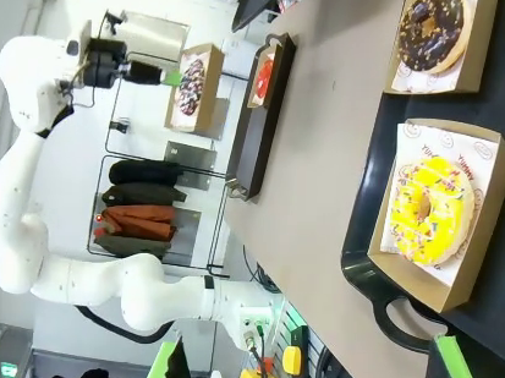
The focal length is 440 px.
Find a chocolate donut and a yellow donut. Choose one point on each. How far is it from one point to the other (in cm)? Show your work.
Chocolate donut: at (432, 34), depth ~ 39.4 cm
Yellow donut: at (432, 214), depth ~ 36.1 cm
Offset across the image ~ 17.9 cm
Depth offset = 39.4 - 36.1 = 3.3 cm
Straight-line distance = sqrt(offset across the image**2 + depth offset**2) = sqrt(17.9**2 + 3.3**2) = 18.2 cm
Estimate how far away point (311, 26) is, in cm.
84.3
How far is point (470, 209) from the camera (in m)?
0.33
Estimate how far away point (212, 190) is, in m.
4.55
